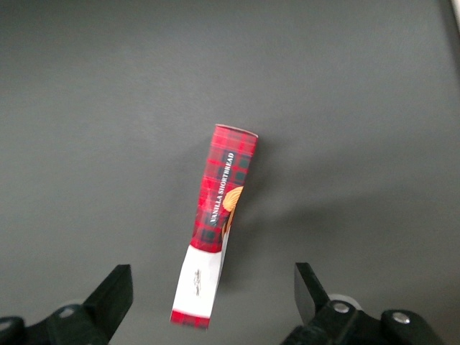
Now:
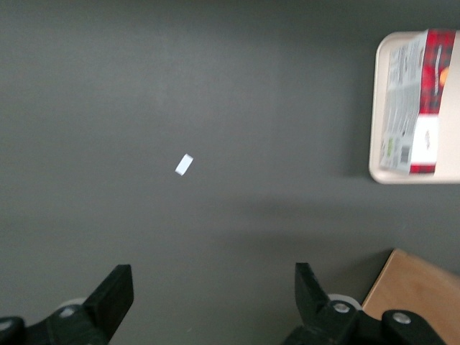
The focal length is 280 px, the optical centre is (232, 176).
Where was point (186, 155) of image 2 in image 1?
hidden
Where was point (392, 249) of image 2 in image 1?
out of view
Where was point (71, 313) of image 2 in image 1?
on the gripper
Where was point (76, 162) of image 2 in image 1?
[76, 260]
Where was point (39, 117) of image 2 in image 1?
[8, 220]
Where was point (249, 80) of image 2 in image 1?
[262, 60]
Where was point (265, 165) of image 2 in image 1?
[329, 168]
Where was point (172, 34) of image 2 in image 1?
[132, 41]
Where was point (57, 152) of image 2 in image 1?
[47, 257]
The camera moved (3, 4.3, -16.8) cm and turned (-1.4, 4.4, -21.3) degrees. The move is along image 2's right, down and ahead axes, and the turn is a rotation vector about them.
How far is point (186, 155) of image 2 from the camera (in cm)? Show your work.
Same point in image 1: hidden, so can't triangulate
Depth ≈ 53.2 cm
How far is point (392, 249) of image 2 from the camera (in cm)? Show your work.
Same point in image 1: out of view, so can't triangulate
Depth ≈ 55.8 cm
